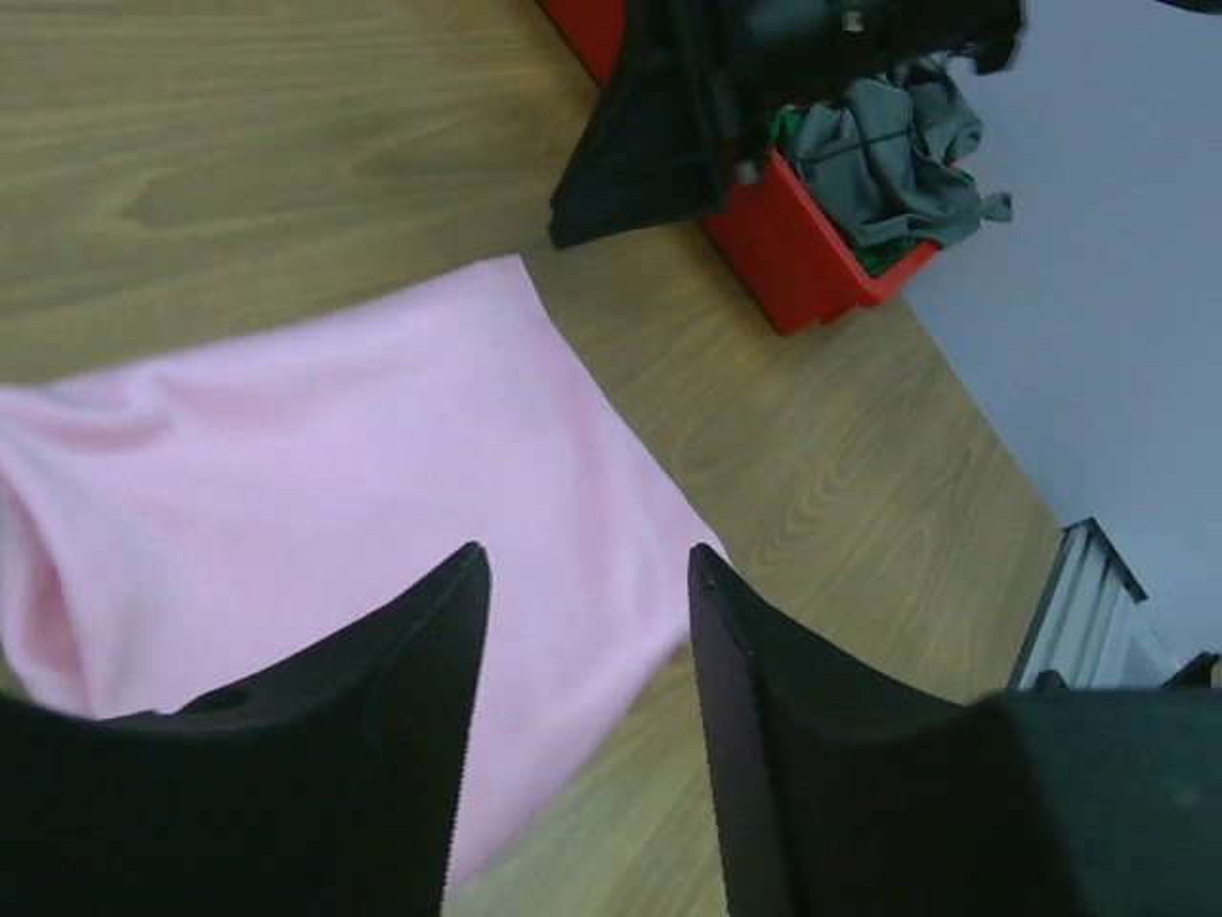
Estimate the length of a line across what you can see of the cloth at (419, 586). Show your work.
True size ≈ 26.2 cm
Endpoints: (27, 689), (696, 515)
Size in the image = √((696 − 27)² + (689 − 515)²) = 691 px
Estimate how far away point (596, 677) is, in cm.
28.6
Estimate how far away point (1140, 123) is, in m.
0.56
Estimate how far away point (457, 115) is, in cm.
42.0
